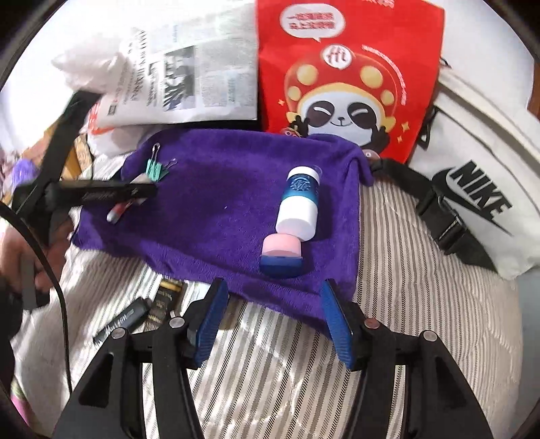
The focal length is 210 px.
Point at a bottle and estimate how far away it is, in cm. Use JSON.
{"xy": [299, 208], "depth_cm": 17.9}
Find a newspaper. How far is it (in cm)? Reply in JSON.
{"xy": [192, 70], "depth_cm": 21.9}
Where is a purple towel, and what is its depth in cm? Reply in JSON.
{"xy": [211, 215], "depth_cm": 22.1}
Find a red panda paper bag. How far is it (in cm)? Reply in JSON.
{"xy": [349, 69], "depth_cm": 18.2}
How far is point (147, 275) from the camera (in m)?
0.181
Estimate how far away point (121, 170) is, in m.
0.245
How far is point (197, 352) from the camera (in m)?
0.065
